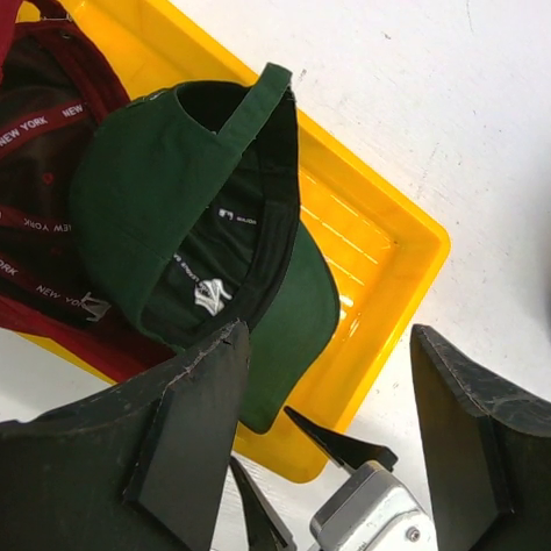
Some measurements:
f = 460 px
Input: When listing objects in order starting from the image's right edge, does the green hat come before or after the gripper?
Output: after
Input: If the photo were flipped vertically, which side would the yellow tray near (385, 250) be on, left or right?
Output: right
